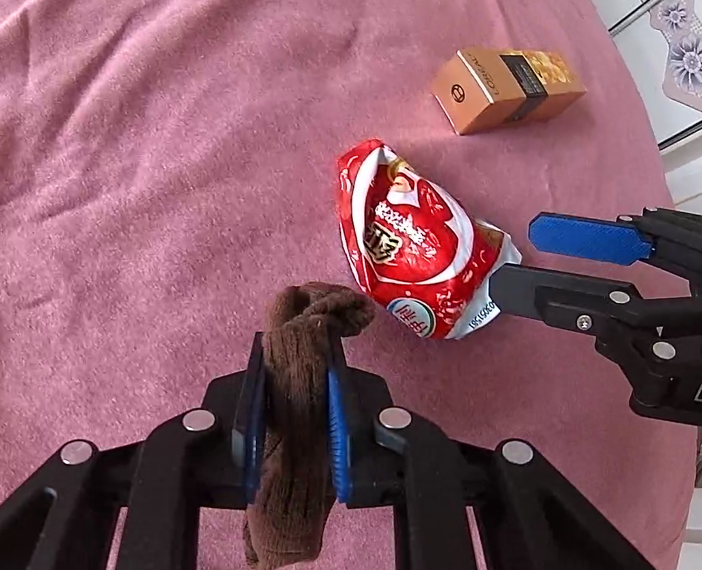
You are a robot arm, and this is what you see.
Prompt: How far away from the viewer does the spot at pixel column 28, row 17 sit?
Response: about 4.7 in

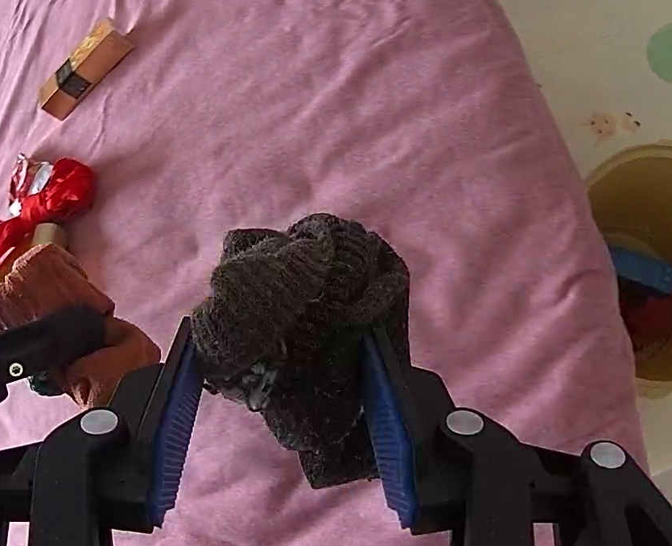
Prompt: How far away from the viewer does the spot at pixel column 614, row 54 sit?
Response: about 30.5 in

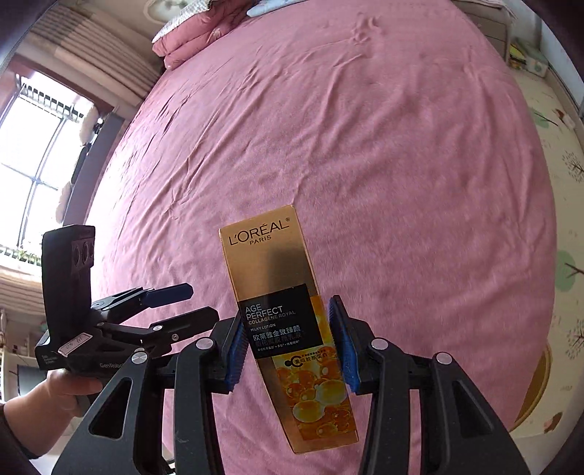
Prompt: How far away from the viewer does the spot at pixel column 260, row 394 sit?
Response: about 9.6 in

